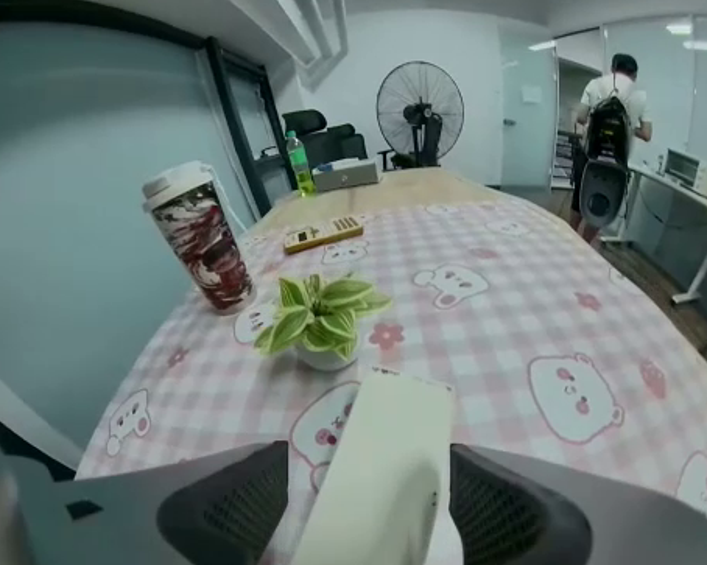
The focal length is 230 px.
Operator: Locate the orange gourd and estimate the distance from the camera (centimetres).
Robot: No orange gourd in view, so I can't say.
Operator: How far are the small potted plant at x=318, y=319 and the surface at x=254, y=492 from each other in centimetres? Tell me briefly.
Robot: Straight-line distance, the small potted plant at x=318, y=319 to the surface at x=254, y=492: 11.5 cm.
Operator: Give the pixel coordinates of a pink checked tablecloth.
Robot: x=528, y=304
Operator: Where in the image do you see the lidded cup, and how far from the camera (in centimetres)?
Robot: x=198, y=238, 25.5 cm
